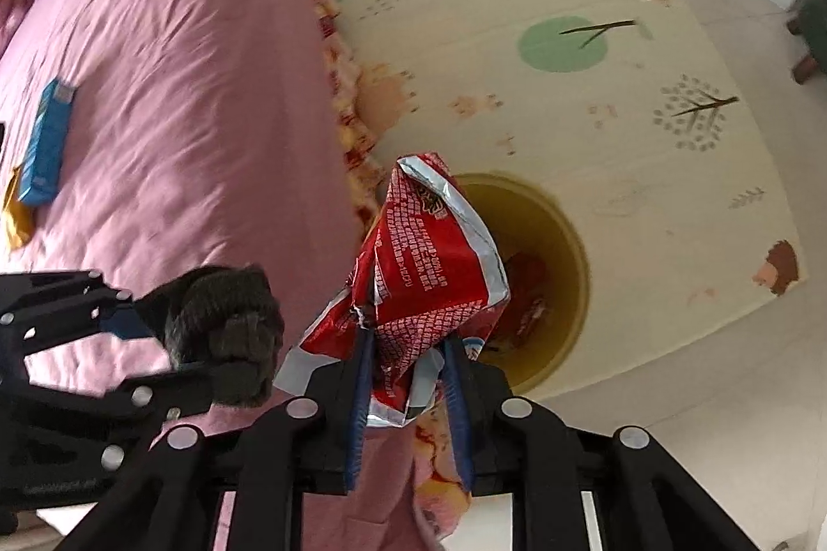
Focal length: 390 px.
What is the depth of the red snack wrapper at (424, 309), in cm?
12.5
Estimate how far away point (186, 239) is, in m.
0.272
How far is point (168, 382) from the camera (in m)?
0.112
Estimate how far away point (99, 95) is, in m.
0.355
